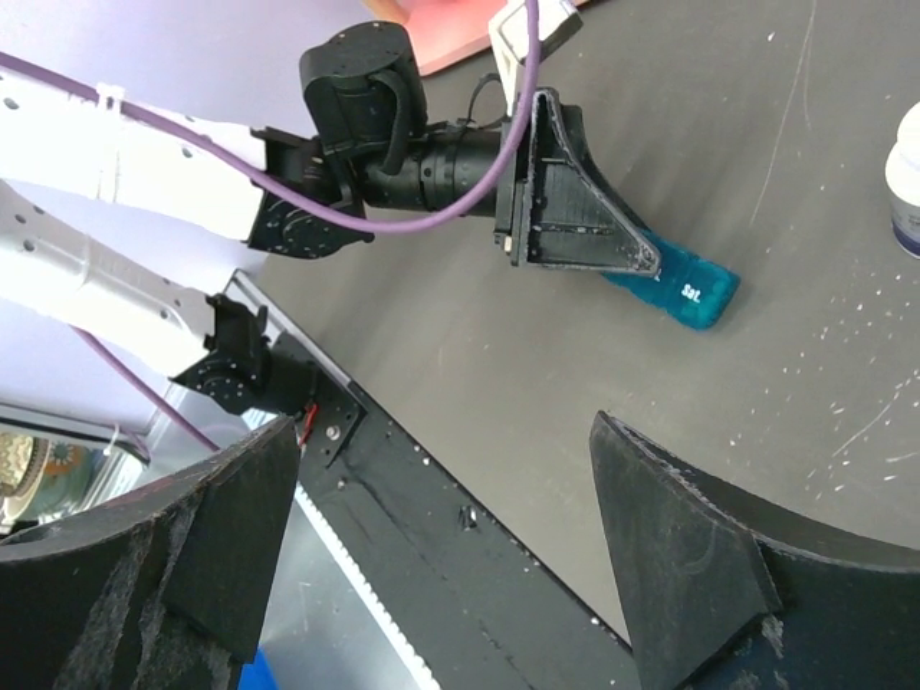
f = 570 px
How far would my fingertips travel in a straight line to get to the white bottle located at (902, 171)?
26 cm

